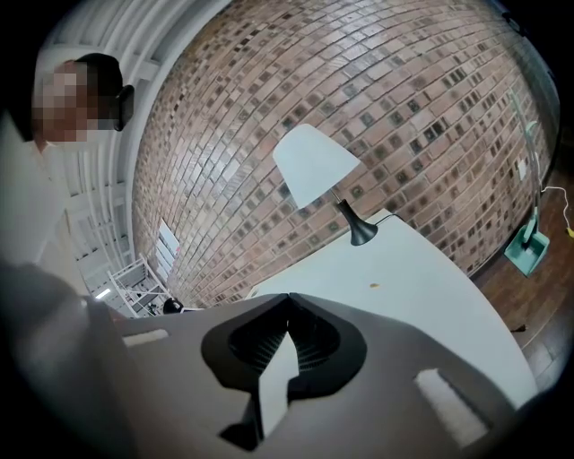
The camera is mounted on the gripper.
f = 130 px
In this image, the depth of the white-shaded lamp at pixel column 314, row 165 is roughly 29.0 centimeters.
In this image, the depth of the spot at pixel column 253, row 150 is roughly 51.5 centimeters.
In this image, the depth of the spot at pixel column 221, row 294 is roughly 99.5 centimeters.
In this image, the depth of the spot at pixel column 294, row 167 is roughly 31.8 centimeters.
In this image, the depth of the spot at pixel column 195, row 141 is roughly 57.6 centimeters.
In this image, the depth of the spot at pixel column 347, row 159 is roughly 28.2 centimeters.
